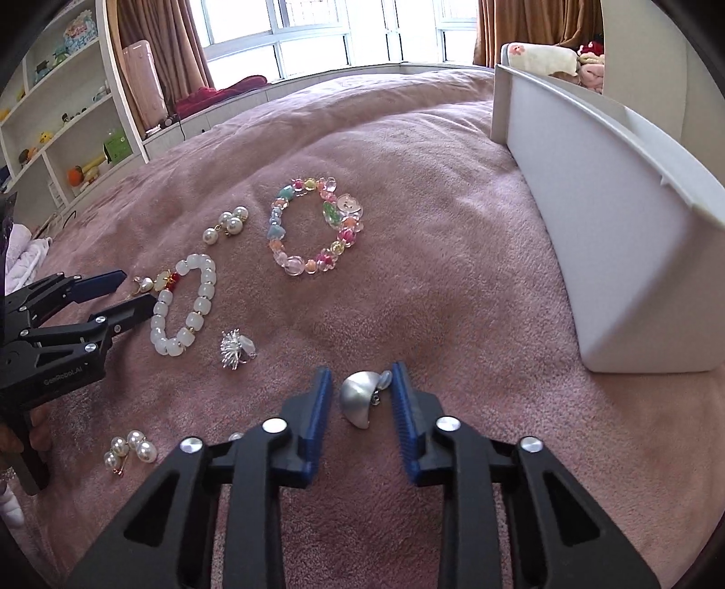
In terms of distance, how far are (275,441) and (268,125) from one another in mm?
353

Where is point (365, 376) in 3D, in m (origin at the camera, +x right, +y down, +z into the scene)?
(0.001, 0.031, 0.112)

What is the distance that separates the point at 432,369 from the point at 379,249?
0.248ft

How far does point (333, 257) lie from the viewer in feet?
0.500

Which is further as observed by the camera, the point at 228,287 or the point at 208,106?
the point at 208,106

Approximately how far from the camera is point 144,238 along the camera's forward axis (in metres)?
0.196

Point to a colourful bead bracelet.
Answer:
(313, 227)

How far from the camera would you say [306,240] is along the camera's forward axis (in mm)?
165

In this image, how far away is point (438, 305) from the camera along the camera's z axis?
129mm

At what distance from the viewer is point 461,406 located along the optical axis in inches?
4.00

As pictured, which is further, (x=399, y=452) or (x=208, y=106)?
(x=208, y=106)

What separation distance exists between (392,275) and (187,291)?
5.03 inches

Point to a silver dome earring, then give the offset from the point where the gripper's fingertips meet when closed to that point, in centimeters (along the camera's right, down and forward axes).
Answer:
[360, 399], offset (-0.2, 0.3, -2.3)

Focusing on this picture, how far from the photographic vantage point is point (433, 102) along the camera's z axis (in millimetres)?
352

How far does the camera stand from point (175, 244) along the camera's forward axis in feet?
0.601

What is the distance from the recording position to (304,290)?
0.147 metres

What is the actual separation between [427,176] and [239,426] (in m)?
0.205

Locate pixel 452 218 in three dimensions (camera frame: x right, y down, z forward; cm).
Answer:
(5.8, -5.4, 16.7)

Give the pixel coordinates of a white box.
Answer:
[612,236]

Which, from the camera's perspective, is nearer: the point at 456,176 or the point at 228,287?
the point at 228,287
